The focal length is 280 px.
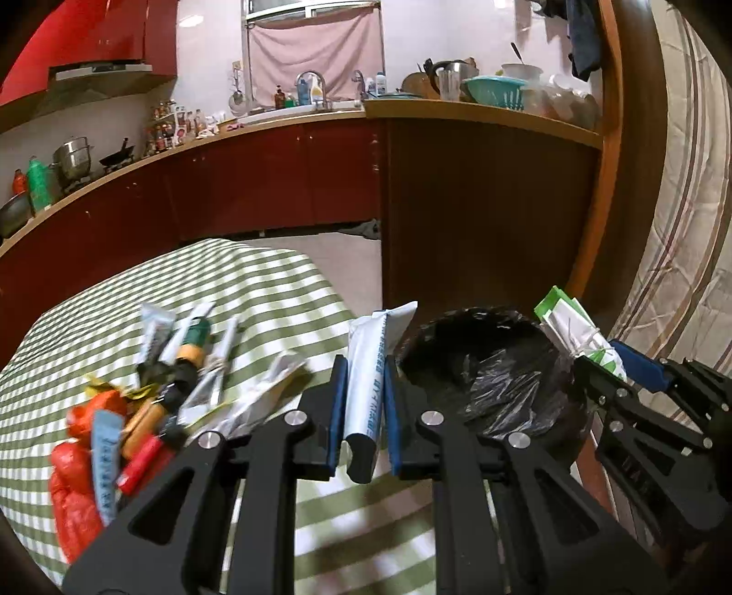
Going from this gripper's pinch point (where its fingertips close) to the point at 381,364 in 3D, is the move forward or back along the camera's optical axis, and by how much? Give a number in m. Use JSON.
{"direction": "back", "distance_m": 0.021}

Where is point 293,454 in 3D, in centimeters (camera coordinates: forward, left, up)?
(6.6, 2.0, -4.3)

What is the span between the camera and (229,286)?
0.297 metres

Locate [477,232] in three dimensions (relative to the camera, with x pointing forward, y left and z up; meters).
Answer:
(0.618, -0.263, 0.150)

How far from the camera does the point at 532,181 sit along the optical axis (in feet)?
1.731

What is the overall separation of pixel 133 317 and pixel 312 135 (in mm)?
1500

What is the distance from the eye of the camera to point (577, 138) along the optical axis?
42.9 cm

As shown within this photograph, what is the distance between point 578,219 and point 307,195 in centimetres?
148.2

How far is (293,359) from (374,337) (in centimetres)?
8.3

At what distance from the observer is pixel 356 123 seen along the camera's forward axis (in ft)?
4.570

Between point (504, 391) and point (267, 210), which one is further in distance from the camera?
point (267, 210)

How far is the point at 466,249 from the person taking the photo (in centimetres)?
64.7

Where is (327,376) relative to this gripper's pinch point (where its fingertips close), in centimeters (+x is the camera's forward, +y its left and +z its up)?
(6.1, 2.7, -2.1)

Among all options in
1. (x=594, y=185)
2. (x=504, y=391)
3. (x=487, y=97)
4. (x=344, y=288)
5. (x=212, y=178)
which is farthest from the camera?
(x=212, y=178)

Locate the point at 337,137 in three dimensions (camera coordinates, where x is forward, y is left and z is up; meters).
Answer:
(1.436, 0.162, 0.911)

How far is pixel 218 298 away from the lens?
0.914ft

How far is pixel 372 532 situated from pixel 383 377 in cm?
8.9

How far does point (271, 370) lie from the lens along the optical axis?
175 millimetres

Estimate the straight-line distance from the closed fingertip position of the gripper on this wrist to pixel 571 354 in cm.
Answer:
13.4

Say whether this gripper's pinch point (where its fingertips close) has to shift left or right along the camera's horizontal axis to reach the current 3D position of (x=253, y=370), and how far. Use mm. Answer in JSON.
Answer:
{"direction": "left", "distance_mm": 84}

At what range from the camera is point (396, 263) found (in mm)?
678

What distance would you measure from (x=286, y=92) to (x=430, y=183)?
1.917 m

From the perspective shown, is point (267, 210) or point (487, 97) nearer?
point (487, 97)

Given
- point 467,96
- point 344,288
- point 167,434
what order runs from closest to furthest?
point 167,434 < point 467,96 < point 344,288

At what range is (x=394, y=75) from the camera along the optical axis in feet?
5.284

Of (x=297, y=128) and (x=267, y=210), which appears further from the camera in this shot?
(x=267, y=210)

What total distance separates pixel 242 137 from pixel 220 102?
2.329ft
